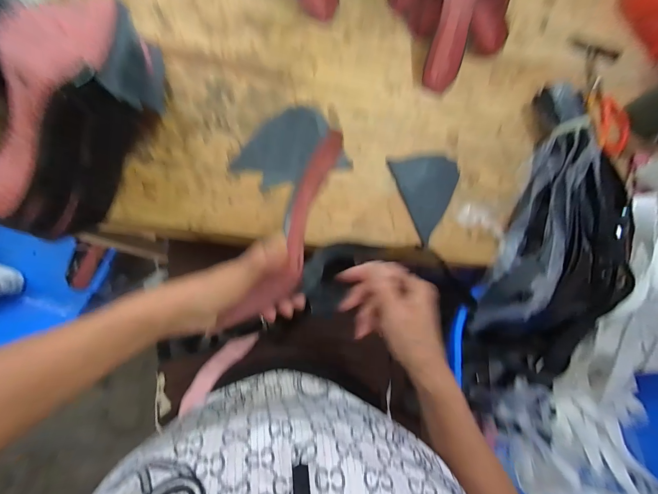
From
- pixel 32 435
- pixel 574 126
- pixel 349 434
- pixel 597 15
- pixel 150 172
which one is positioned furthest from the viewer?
pixel 32 435

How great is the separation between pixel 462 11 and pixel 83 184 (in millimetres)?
551

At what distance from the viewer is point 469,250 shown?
440 millimetres

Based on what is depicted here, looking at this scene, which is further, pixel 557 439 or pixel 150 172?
pixel 557 439

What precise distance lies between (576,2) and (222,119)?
2.243 feet

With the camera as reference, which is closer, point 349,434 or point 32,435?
point 349,434

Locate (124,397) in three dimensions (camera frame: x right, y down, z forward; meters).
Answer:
(-0.654, 0.480, 0.935)

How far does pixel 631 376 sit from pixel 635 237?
30.4 centimetres

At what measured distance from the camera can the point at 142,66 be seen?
0.337m

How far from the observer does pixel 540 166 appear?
0.454 metres

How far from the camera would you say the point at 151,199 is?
38.0cm

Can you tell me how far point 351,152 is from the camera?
43.1 cm

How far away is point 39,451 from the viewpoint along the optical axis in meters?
0.861

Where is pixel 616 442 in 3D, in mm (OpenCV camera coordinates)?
(616, 419, 626)

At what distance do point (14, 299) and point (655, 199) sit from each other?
5.185ft

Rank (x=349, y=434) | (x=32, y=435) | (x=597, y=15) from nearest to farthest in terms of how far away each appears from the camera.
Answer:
(x=349, y=434) < (x=597, y=15) < (x=32, y=435)

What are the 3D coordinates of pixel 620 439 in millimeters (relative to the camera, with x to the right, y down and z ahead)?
(626, 413, 629)

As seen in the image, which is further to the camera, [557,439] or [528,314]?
[557,439]

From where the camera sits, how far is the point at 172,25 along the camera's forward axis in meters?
0.421

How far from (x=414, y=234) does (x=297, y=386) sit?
256 millimetres

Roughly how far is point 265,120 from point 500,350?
584mm

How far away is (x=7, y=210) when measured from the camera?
0.293 meters

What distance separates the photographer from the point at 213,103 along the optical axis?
0.414 metres
